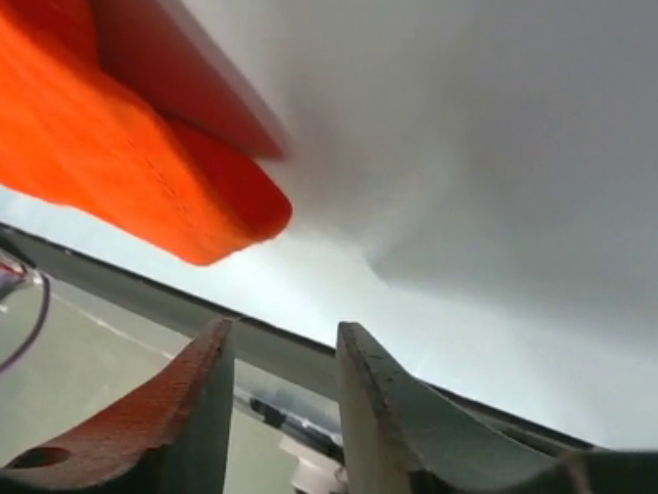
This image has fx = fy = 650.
Give me the range from the camera to the point at (324,271). Use inches. A rough figure will do.
7 inches

What's the z-distance of the point at (545,118) from the camera (inches)? A rough figure will do.
3 inches

Let me know the depth of the point at (452,456). Use inches. A rough figure will do.
3 inches

What distance is the point at (424,449) from the camera at (inches)? A rough figure will do.
3 inches

